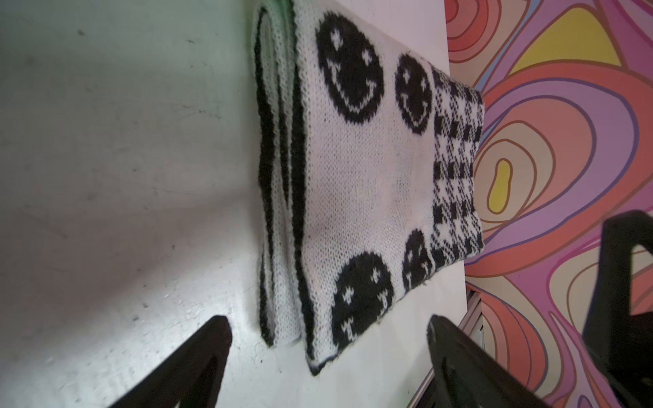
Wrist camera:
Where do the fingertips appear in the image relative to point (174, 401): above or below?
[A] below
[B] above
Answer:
[B]
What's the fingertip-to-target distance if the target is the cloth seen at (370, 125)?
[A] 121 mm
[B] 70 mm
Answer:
[A]
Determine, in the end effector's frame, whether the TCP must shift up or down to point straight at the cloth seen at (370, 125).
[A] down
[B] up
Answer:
[B]
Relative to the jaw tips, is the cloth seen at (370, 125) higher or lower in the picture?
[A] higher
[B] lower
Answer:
[A]
